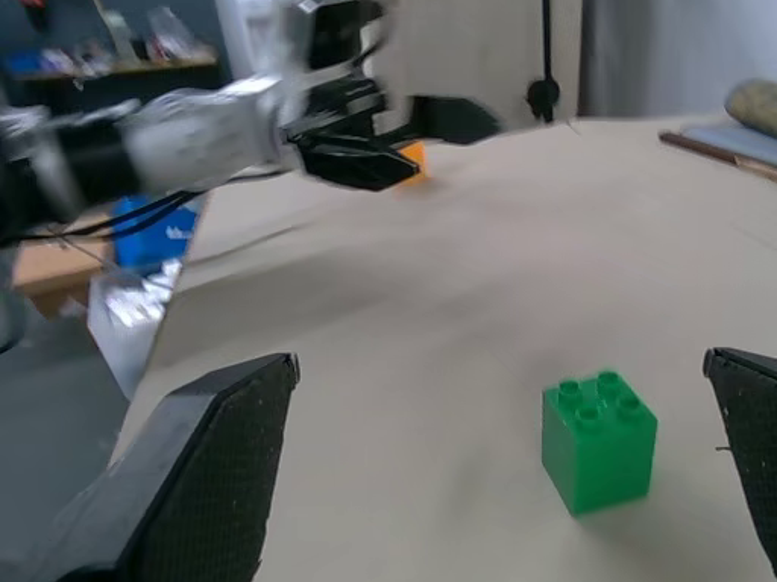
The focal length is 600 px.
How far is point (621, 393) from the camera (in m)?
0.221
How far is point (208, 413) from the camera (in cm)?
7.3
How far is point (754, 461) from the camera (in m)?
0.089
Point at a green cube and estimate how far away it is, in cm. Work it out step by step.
Position in the image: (598, 441)
Endpoints: (582, 380), (617, 505)
Apparent span = sqrt((617 - 582)**2 + (505 - 380)**2) = 130 px
True span ~ 4.9 cm
Depth = focal length * true span / apparent span = 600 * 4.9 / 130 = 22.6 cm
